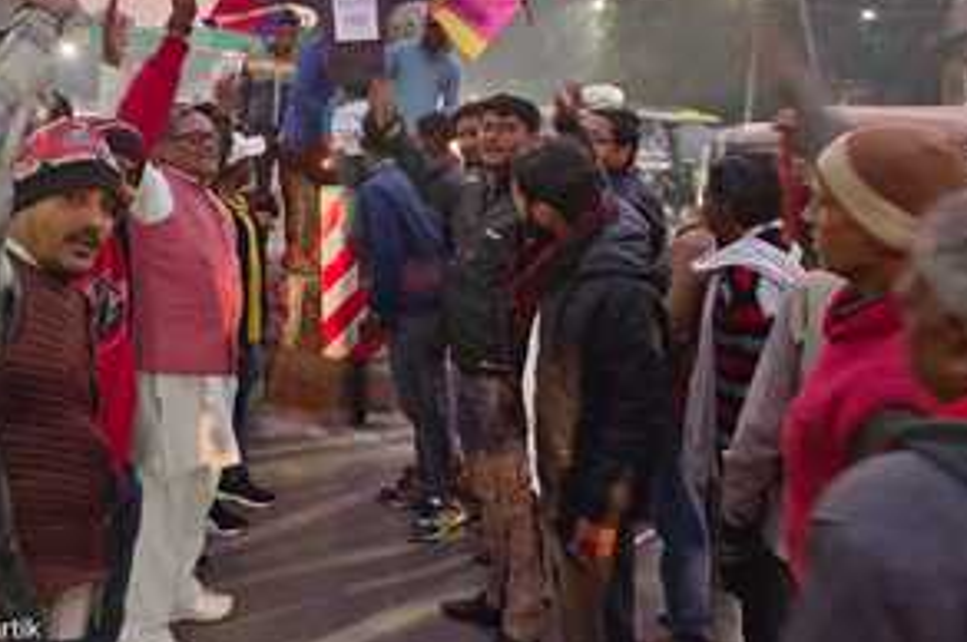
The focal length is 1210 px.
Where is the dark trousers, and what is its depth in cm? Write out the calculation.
Position in the image: (683, 550)
Edge pixels: (670, 431), (693, 640)
Span in the image = sqrt((693 - 670)**2 + (640 - 431)**2) = 210 px
Actual span ~ 59.3 cm
Depth = focal length * actual span / span in the image = 1210 * 59.3 / 210 = 341.7 cm
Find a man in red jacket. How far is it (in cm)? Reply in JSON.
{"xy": [61, 385], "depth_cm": 240.6}
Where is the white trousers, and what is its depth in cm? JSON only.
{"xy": [167, 554], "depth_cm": 312.5}
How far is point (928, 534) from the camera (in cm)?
151.4
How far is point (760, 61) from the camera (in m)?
2.510
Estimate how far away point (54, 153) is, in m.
2.437
